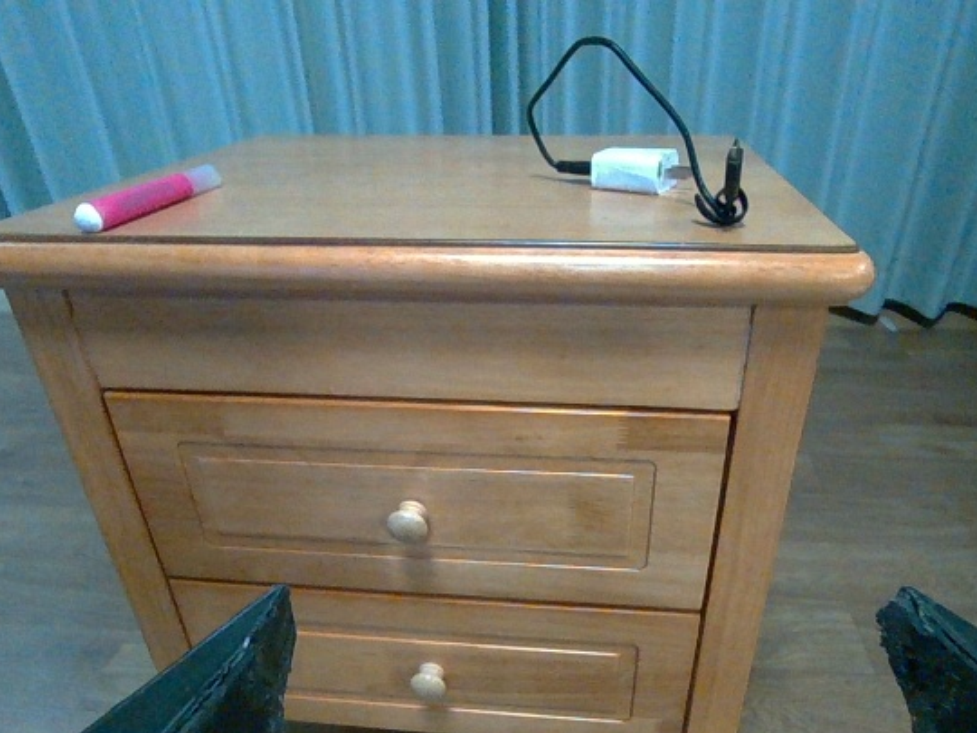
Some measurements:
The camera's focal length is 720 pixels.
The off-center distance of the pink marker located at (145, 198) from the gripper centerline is 225 mm to the left.
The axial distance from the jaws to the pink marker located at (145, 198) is 352 mm.
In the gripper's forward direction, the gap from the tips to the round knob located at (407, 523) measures 270 mm.
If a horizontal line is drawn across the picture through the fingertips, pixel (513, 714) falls below it.
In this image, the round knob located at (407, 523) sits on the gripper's left.
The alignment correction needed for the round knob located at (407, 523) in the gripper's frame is 75 mm to the left and 186 mm down.
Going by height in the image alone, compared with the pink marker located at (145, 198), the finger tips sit lower.
